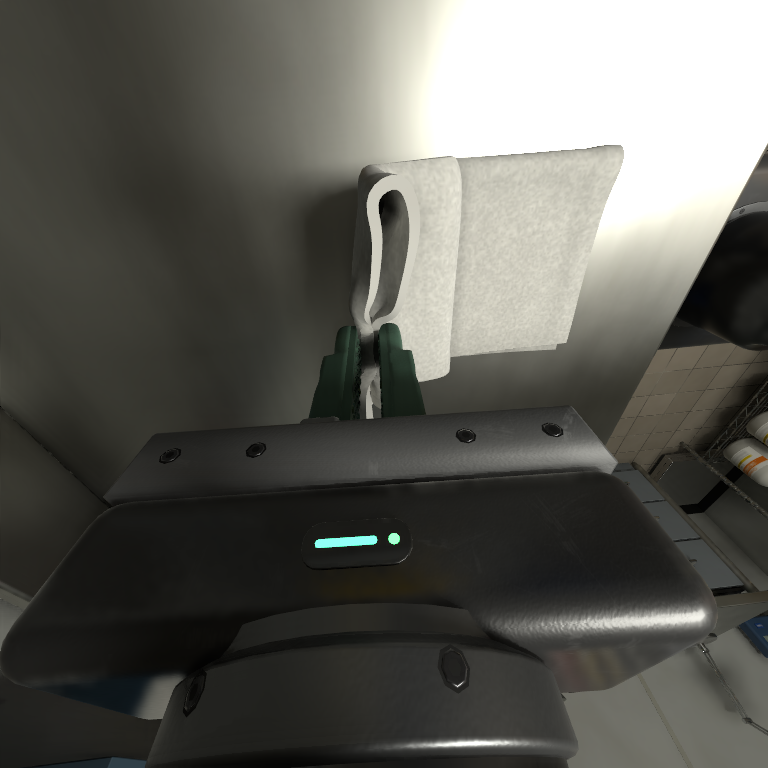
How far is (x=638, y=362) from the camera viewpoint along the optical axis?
29.1 cm

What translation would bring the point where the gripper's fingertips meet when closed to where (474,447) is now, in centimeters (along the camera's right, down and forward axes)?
(2.9, 3.8, -9.3)

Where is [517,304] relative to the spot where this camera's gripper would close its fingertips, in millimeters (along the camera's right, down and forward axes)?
(112, -39, 74)

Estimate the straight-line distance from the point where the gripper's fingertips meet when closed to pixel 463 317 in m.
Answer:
0.108

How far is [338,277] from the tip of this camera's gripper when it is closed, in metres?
0.085

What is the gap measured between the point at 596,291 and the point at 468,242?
0.403ft

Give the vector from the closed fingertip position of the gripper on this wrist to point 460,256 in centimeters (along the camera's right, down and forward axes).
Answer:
(6.1, -6.6, 4.9)

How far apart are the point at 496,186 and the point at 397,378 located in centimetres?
15.5

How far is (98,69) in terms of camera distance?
152 mm

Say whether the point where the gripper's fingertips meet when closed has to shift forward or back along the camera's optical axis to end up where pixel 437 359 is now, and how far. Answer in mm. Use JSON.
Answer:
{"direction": "forward", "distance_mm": 60}

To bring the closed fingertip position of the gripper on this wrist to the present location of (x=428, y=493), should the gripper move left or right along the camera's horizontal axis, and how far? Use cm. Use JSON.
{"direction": "right", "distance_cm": 1.7}

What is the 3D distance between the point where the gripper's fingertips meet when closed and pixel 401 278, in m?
0.044

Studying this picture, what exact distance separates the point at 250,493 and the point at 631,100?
279 millimetres

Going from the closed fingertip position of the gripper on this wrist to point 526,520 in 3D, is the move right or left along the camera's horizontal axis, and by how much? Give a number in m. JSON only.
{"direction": "right", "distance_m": 0.033}

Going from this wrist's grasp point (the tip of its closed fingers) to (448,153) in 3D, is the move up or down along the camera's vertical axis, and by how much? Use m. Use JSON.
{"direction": "up", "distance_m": 0.118}

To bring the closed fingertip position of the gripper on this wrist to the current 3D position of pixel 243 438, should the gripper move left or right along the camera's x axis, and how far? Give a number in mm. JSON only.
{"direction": "left", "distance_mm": 28}

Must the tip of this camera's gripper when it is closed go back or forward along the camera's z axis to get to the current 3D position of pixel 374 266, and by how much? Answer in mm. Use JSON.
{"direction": "back", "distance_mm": 38}

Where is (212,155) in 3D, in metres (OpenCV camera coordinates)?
(-0.100, -0.133, 0.175)

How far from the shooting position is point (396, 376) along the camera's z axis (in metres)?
0.115

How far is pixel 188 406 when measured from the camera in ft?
0.918
